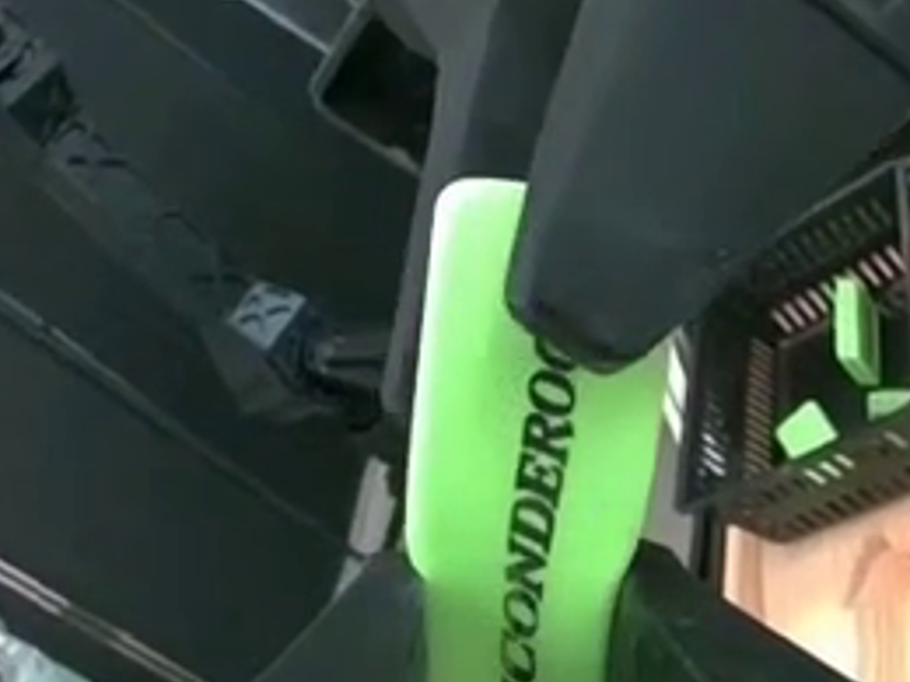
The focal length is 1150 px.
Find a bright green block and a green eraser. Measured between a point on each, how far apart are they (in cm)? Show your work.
Bright green block: pixel (537, 428), depth: about 9.5 cm
Green eraser: pixel (855, 302), depth: about 50.9 cm
Offset across the image: about 19.1 cm
Depth offset = 50.9 - 9.5 = 41.4 cm
Straight-line distance = sqrt(offset across the image^2 + depth offset^2) = sqrt(19.1^2 + 41.4^2) = 45.6 cm
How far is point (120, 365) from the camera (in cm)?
265.0
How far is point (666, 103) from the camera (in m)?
0.087
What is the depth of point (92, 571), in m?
2.342
